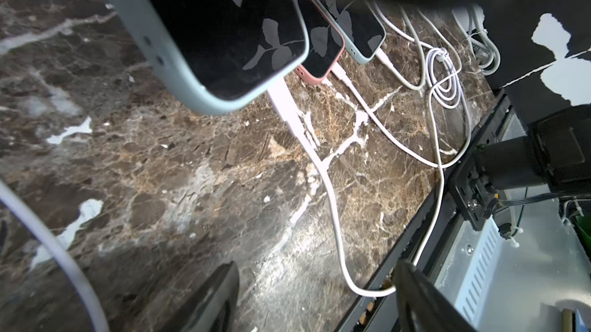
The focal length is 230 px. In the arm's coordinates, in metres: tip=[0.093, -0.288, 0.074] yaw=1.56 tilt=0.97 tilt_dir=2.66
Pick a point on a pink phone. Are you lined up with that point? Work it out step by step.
Pink phone: at (326, 40)
Where the gripper would land if lowered straight down: (261, 259)
Gap right in the image: about 0.047 m
Gap up in the image: about 0.182 m
Image right, in the arm's axes = (cos(yaw), sin(yaw)) = (cos(1.56), sin(1.56)) = (0.011, 1.000)
Image up, in the arm's axes = (-sin(yaw), cos(yaw)) = (-1.000, 0.011)
Move = gap right * image right + gap up * image up = 0.047 * (0.011, 1.000) + 0.182 * (-1.000, 0.011) = (-0.181, 0.049) m
Goal = tip + move = (0.093, -0.288) + (-0.181, 0.049) = (-0.088, -0.239) m
Length of the move = sqrt((-0.181)^2 + 0.049^2) = 0.188 m
Lined up (within 0.02 m)? 0.188 >= 0.02, so no
